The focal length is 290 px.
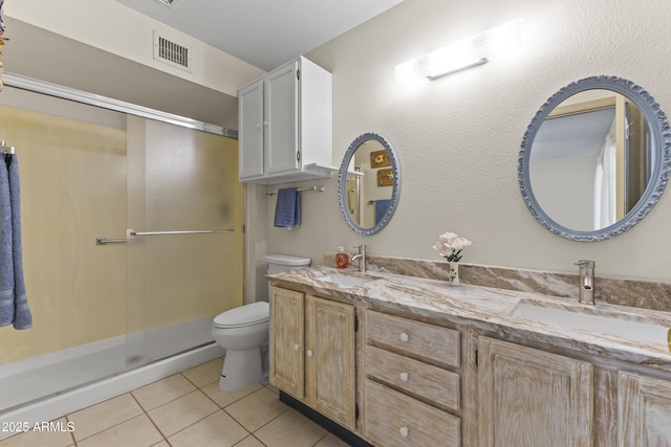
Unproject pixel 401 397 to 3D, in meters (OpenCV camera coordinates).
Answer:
(0.27, 0.72, 1.20)

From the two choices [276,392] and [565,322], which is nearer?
[565,322]

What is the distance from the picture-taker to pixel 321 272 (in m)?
1.89

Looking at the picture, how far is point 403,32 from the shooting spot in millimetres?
1758

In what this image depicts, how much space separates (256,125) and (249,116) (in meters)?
0.13

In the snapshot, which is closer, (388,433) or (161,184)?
(388,433)

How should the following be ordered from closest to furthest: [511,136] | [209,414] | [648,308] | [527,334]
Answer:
[527,334]
[648,308]
[511,136]
[209,414]

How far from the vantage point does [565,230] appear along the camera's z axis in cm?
125

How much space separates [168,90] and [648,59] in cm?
282

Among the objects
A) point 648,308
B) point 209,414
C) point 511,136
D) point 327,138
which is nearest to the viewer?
point 648,308

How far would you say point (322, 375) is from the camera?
1.47 meters

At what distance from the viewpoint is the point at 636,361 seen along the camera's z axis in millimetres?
755

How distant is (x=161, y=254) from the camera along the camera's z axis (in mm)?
2314

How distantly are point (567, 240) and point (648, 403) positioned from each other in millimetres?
671

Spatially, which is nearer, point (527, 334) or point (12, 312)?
point (527, 334)

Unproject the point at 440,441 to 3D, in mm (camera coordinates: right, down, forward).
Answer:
(398, 823, 1086)

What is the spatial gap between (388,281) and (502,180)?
775 mm

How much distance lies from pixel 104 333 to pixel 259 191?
69.1 inches

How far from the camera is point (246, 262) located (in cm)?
267

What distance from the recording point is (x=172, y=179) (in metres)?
2.31

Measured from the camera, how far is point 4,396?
5.59 ft

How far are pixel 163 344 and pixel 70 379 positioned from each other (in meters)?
0.54

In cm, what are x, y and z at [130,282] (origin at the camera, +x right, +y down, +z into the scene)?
(-156, 45, 219)
